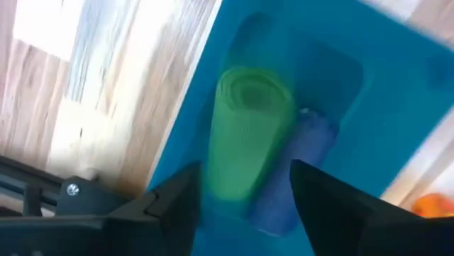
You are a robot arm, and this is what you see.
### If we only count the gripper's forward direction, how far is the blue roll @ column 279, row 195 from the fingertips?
Approximately 5.1 cm.

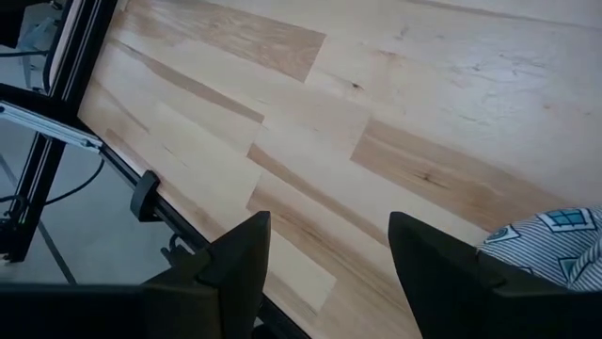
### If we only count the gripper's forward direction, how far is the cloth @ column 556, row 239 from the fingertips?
Approximately 3.0 cm.

